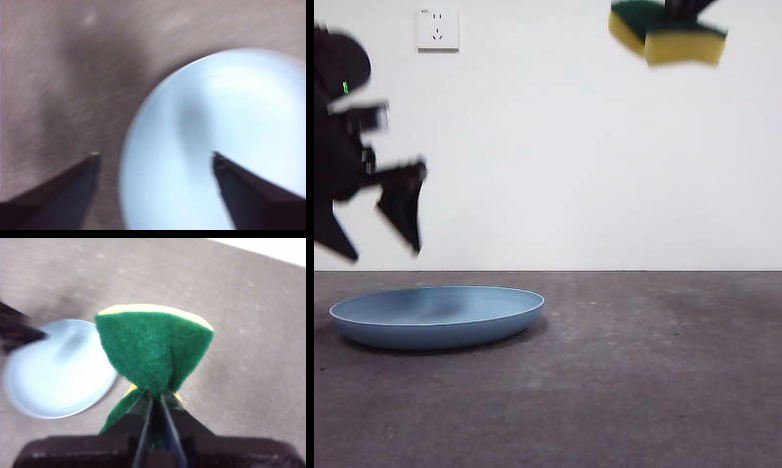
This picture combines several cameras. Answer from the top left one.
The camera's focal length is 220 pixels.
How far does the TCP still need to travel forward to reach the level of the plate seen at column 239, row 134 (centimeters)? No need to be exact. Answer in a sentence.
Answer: To be level with the plate seen at column 239, row 134, the gripper must still advance 8 centimeters.
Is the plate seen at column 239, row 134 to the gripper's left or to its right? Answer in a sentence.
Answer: Relative to the gripper, the plate seen at column 239, row 134 is on the right.
